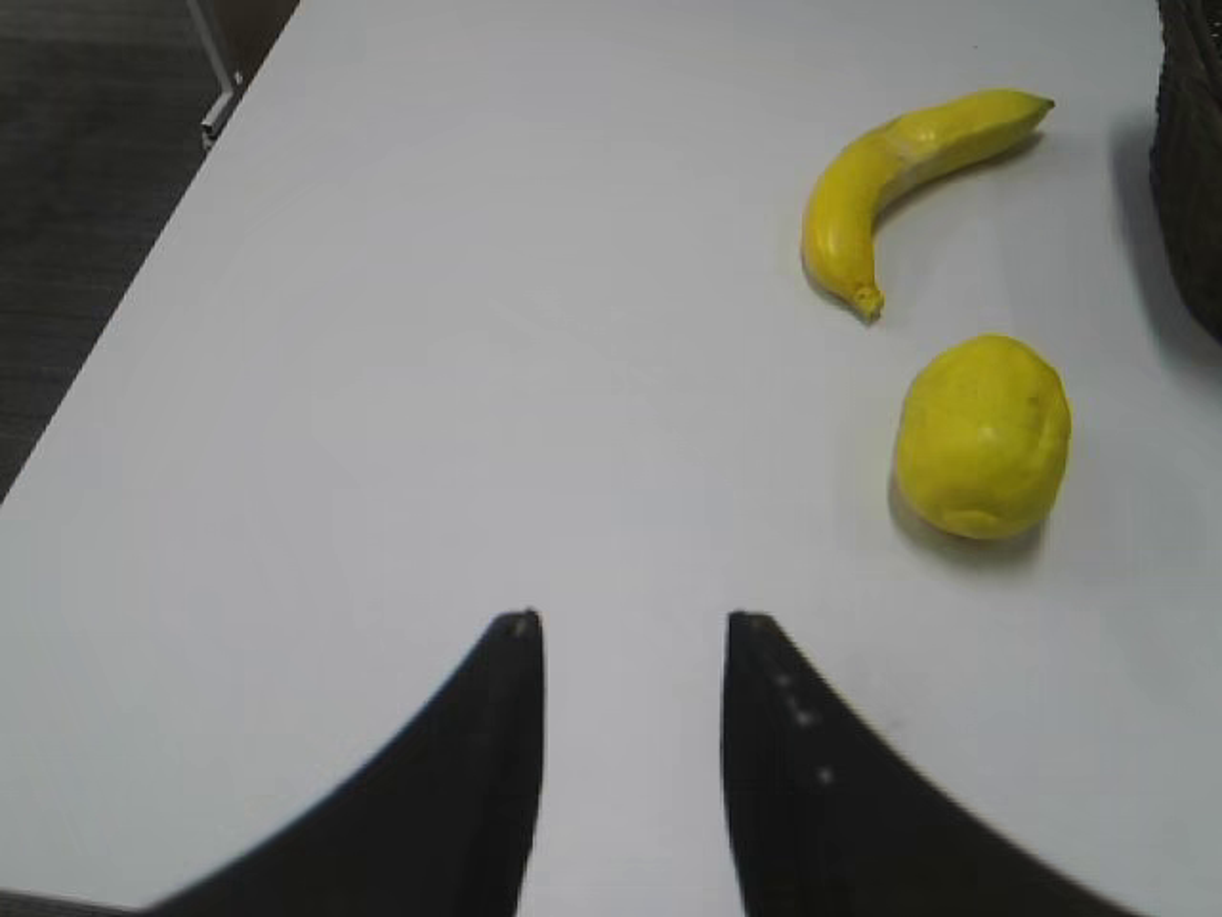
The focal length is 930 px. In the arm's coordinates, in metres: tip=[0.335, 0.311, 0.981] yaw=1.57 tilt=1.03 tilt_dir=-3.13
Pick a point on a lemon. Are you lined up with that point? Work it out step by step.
Lemon: at (982, 447)
Spot straight below the gripper: below the image
Offset right in the image ≈ 0.131 m
Offset up in the image ≈ 0.167 m
Image right, in the arm's axes = (cos(yaw), sin(yaw)) = (cos(1.57), sin(1.57)) = (0.001, 1.000)
Image up, in the arm's axes = (-sin(yaw), cos(yaw)) = (-1.000, 0.001)
Move = offset right × image right + offset up × image up = 0.131 × (0.001, 1.000) + 0.167 × (-1.000, 0.001) = (-0.167, 0.131) m
Target = tip + move = (0.335, 0.311) + (-0.167, 0.131) = (0.168, 0.442) m
Length of the move = √((-0.167)² + 0.131²) = 0.212 m
Lined up (within 0.02 m)? 0.212 ≥ 0.02, so no
